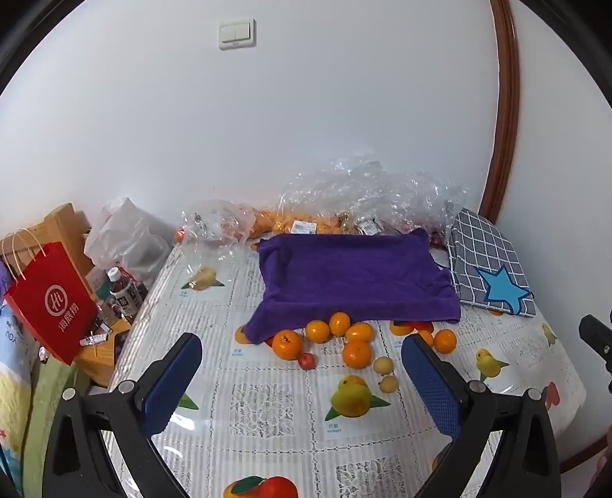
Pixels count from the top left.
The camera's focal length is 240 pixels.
Q: So is point (337, 221) further from the camera than 1000mm, would you say?
A: No.
Q: How far away does point (261, 209) sit from the point where this was shot?
A: Approx. 638mm.
Q: Find how much deeper point (304, 337) is than point (372, 383) in this image.
A: Approx. 67mm.
Q: distance from point (261, 209) to point (418, 157)?
A: Approx. 471mm.
Q: Camera-to-point (235, 362) range?
A: Approx. 301mm.
Q: What is the depth separation between point (443, 409) and point (418, 157), the farther of the two?
A: Approx. 540mm.
